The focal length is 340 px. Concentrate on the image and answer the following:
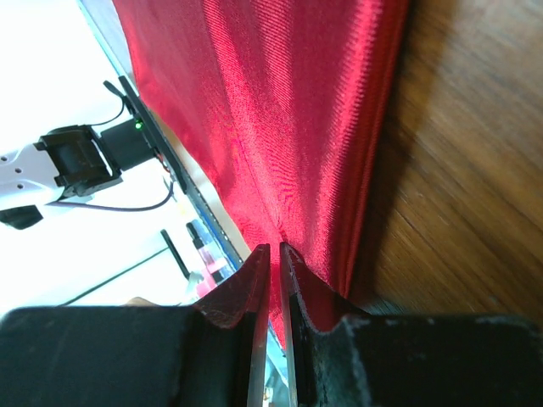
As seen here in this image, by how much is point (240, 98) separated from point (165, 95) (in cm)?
13.8

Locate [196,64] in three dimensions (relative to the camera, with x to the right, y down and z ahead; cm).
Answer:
(-3.3, -5.9, 13.4)

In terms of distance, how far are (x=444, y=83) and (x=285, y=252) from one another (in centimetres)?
9.5

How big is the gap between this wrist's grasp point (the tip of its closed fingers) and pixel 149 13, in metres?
0.129

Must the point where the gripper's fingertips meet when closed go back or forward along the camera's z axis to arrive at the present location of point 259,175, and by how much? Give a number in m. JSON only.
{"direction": "back", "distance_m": 0.020}

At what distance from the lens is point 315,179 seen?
0.085 m

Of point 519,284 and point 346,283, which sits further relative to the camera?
point 346,283

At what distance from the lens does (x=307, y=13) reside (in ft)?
0.190

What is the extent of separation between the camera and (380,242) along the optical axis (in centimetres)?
7.6

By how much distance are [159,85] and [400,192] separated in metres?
0.211

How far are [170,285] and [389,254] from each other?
270.6cm

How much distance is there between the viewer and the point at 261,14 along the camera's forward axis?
73mm

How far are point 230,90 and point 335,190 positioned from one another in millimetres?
60

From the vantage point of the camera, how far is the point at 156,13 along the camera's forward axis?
150 mm

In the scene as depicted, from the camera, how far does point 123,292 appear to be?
2.648 metres

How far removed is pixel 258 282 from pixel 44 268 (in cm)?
298.1

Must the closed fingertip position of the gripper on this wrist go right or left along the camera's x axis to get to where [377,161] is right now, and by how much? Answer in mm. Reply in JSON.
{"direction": "right", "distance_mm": 20}

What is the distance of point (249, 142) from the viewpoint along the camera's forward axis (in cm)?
12.2

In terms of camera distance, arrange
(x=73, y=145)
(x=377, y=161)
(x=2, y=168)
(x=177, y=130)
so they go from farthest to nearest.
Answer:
(x=73, y=145)
(x=2, y=168)
(x=177, y=130)
(x=377, y=161)

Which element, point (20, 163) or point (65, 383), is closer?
point (65, 383)

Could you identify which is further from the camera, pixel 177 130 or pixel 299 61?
pixel 177 130

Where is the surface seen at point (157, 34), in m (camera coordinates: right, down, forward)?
(-0.061, -0.088, 0.166)

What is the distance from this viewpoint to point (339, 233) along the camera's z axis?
0.086 meters

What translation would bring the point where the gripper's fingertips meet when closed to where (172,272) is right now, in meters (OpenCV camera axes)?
(-0.828, 0.483, 2.466)

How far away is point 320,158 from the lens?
77mm

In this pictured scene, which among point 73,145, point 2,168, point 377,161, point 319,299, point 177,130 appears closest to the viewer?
point 377,161

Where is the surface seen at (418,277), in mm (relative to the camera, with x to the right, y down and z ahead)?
(30, 15, 70)
